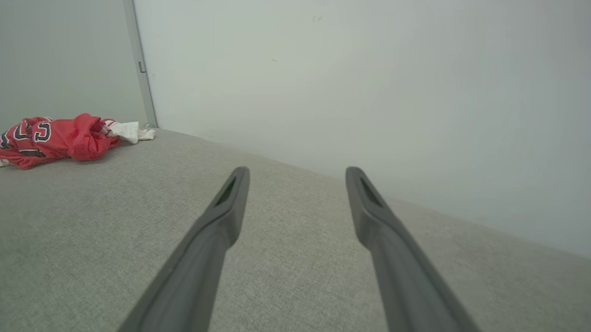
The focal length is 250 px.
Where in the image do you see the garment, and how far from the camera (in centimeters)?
(51, 141), 36.2 centimeters

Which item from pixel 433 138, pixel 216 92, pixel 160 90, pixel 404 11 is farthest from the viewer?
pixel 160 90

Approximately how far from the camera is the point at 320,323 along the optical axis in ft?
0.594

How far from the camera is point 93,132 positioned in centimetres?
38.0

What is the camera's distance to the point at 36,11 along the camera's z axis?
0.551 meters

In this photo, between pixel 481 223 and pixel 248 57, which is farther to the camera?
pixel 248 57

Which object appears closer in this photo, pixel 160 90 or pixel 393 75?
pixel 393 75

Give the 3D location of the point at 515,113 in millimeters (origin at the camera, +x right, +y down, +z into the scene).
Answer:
(372, -88, 395)

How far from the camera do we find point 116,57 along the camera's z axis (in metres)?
0.752

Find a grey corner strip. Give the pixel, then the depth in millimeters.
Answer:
[139,64], 818 millimeters

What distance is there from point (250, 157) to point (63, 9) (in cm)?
68.9

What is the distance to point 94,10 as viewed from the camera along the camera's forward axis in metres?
0.660

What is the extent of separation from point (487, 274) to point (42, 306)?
1.284 feet

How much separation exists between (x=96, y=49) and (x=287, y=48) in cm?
60.5

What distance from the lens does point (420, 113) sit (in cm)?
46.7

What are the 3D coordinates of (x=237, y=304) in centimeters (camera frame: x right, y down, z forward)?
(-4.5, 10.8, 18.9)

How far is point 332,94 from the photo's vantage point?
54.0 centimetres

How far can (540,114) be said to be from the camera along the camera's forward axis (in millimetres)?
379

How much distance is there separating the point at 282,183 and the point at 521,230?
1.538ft
